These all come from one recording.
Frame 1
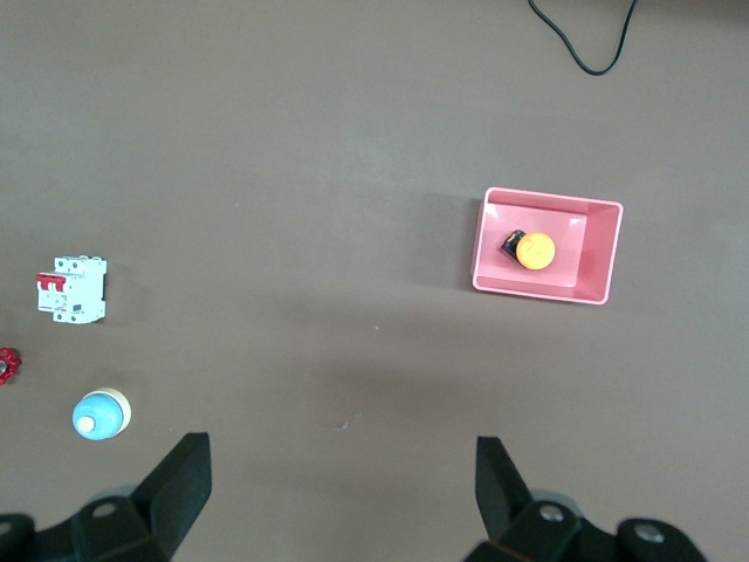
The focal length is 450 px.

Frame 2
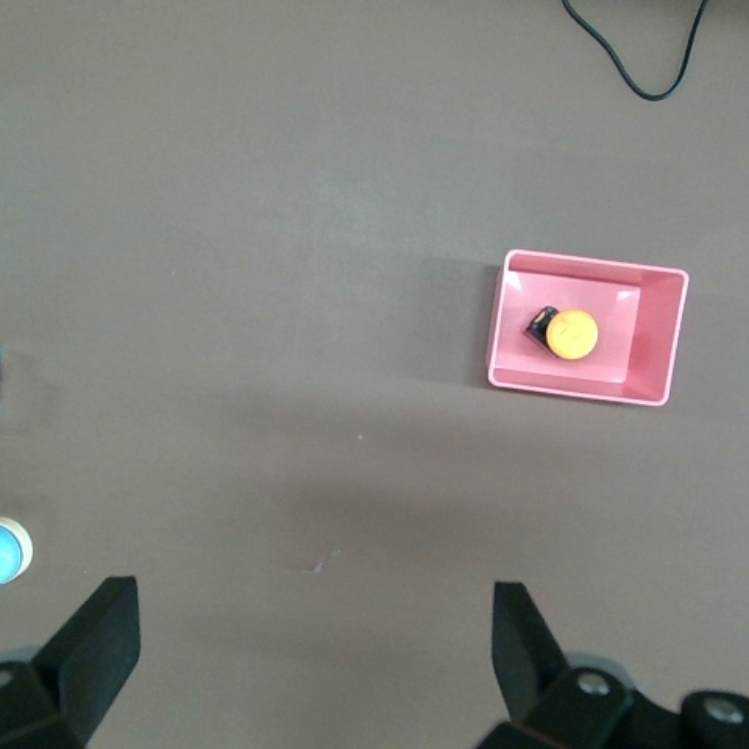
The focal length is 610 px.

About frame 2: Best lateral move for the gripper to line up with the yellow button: right.
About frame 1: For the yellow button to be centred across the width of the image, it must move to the left.
